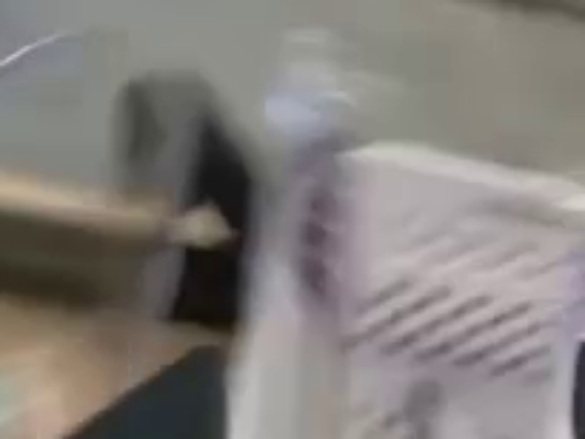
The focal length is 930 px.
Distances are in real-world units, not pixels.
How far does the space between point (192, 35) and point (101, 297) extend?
1.334 m

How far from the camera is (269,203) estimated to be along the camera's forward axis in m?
0.255

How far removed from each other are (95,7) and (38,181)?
1.349m

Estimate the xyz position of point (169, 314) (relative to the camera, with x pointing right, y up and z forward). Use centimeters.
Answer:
(-3.5, -2.8, 26.9)

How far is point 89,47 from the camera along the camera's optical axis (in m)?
1.514

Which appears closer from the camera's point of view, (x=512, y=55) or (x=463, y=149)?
(x=463, y=149)

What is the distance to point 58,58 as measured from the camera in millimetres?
1487

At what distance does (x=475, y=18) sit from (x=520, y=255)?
1547 mm

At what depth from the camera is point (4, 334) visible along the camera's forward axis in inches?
10.36

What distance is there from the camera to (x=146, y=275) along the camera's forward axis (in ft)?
0.885

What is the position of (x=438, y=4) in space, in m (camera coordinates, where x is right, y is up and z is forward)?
(0.270, 0.397, 1.694)

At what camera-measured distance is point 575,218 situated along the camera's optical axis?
0.679ft

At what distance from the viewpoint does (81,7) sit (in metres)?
1.565

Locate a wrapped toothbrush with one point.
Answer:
[312,414]

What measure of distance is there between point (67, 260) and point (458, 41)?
4.753 ft

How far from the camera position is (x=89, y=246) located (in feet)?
0.895
